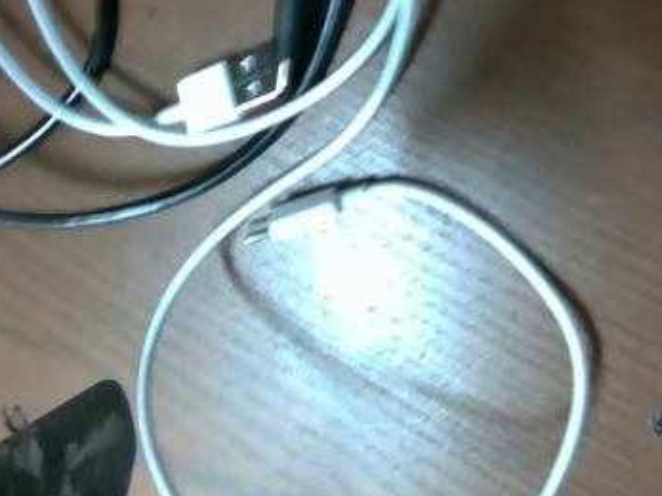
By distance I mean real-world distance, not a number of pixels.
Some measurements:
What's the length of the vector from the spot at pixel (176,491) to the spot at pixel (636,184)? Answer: Roughly 0.179 m in a straight line.
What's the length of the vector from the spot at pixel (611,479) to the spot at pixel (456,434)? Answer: Roughly 0.041 m in a straight line.
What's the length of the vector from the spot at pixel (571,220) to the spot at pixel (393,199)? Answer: Roughly 0.042 m in a straight line.
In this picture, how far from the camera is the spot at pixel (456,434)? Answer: 0.171 m.
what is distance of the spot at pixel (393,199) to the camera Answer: About 0.150 m.
